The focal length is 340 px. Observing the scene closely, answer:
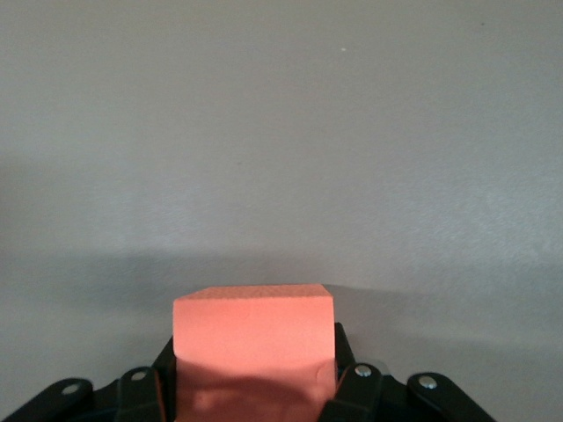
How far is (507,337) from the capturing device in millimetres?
175

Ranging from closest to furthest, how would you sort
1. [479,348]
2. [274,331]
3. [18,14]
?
[274,331], [479,348], [18,14]

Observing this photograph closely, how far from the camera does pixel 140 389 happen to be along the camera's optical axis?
0.10 meters

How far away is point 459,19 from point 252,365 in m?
0.21

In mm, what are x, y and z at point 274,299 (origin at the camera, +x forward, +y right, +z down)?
(123, -4, 31)

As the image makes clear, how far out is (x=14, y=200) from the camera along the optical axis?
0.727 feet

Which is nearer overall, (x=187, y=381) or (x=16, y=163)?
(x=187, y=381)

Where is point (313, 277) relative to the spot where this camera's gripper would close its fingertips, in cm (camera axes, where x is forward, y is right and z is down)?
(2.7, 2.8, -2.3)

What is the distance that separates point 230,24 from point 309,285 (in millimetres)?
169

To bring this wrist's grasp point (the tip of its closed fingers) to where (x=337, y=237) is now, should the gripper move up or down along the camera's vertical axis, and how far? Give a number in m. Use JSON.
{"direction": "up", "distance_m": 0.045}

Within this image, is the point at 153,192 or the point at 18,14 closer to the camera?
the point at 153,192

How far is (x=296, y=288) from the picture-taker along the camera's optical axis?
0.17 metres

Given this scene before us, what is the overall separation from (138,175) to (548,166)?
23.5cm

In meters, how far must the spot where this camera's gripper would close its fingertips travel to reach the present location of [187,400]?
0.05

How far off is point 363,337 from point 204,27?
211mm

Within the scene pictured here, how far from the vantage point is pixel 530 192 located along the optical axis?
0.18 metres

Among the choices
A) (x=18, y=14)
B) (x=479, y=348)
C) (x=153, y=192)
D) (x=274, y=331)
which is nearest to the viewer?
(x=274, y=331)

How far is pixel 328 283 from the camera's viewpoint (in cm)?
19.0

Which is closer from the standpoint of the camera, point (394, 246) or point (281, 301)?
point (281, 301)

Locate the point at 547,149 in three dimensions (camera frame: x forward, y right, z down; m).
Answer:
(0.182, 0.142, -0.034)

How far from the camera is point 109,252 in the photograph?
0.21 m

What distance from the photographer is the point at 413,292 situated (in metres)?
0.18

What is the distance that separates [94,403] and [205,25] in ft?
0.70

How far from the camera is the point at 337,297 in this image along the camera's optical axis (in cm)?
18.8

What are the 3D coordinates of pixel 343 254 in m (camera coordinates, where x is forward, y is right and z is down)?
(0.190, 0.033, 0.023)

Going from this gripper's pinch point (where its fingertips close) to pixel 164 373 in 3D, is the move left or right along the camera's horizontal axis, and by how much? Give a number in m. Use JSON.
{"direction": "left", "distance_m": 0.031}

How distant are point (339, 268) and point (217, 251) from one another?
71 mm
